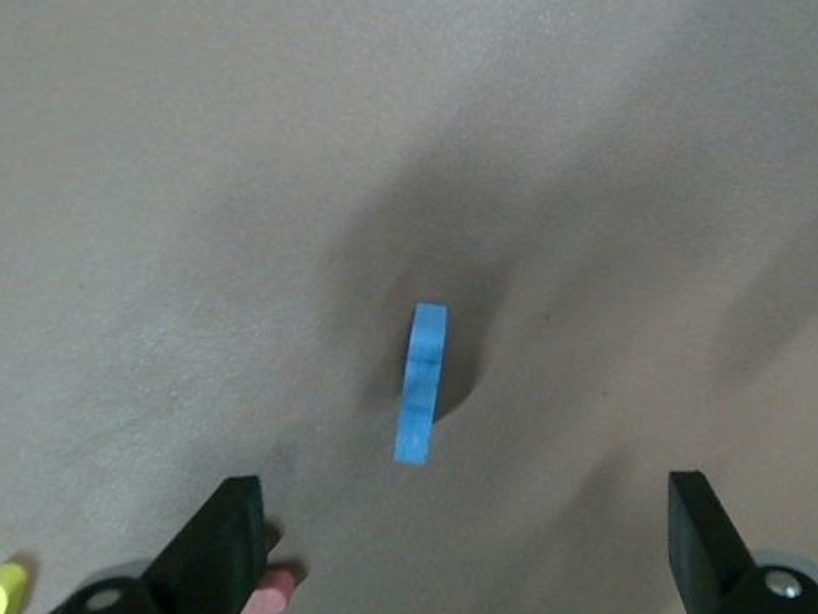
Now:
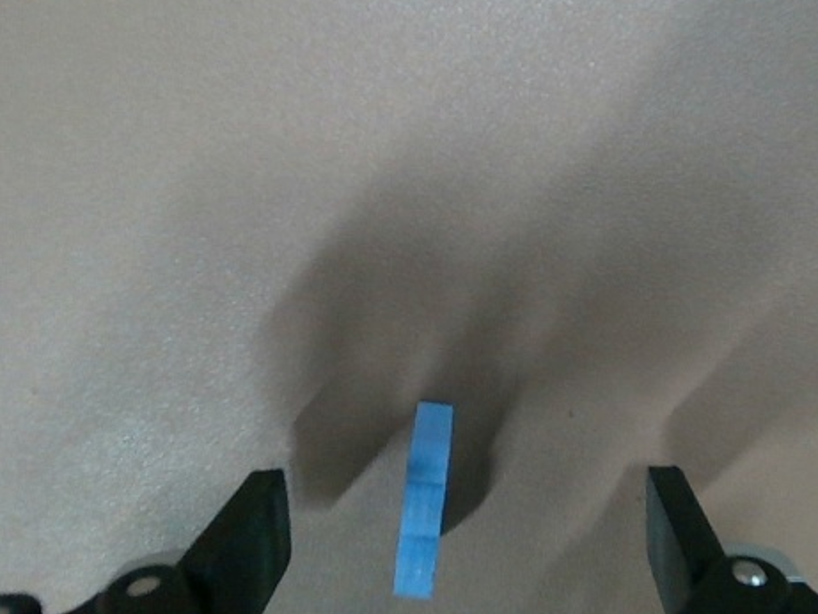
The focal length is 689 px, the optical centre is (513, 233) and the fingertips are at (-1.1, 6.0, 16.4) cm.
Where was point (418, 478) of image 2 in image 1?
[417, 356]
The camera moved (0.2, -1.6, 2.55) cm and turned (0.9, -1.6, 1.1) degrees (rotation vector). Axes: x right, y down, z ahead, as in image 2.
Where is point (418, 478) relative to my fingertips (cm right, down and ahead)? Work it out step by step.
Same point in image 1: (417, 356)
Lens distortion: small
Without the rotation = (417, 356) rotated by (-0.9, 1.6, -1.1) degrees = (439, 368)
Parallax in y = 368 − 478 = -110 px
Pixels from centre = 368 − 233 = 135 px
Depth = (focal length × move down − pixels from centre × move ahead) / parallax = (689 × (-1.6) − 135 × 2.55) / (-110) = (-1102.4 − 344.25) / (-110) = -1446.65 / (-110) = 13.2 cm
Right of the camera = (x − centre x) × depth / focal length = (418 − 513) × 13.2 / 689 = -1.8 cm
Down from the camera = (y − centre y) × depth / focal length = (478 − 233) × 13.2 / 689 = 4.7 cm
From the fingertips = (right, down, depth) − fingertips = (-1.8, 4.7, 13.2) − (-1.1, 6.0, 16.4) = (-0.7, -1.3, -3.2) cm
If I closed now, would that point be between the fingertips? maybe
